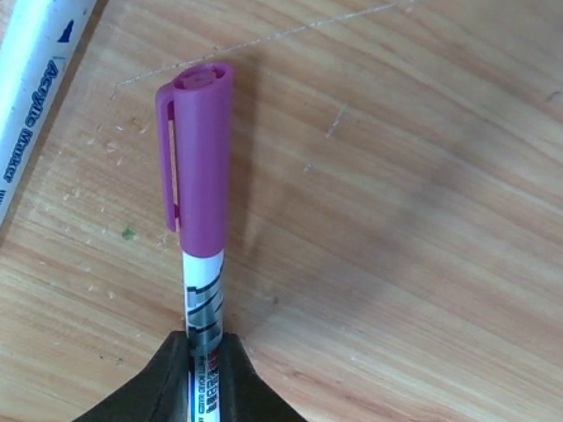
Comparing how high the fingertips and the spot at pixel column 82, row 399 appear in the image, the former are higher.
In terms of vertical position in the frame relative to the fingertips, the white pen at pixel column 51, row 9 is further up.
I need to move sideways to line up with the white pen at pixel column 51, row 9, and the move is 2.5 centimetres left.
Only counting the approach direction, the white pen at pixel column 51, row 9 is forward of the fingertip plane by 1.2 centimetres.
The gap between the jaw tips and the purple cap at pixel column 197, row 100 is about 7.9 centimetres.
